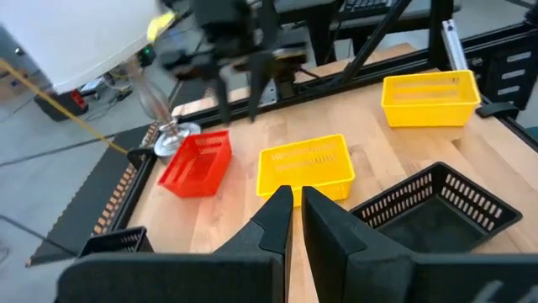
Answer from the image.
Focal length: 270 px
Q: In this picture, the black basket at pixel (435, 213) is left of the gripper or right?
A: Right.
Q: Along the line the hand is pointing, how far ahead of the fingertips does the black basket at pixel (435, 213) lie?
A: 23.3 cm.
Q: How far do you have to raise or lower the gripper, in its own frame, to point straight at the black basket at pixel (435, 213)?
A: 15.2 cm down.
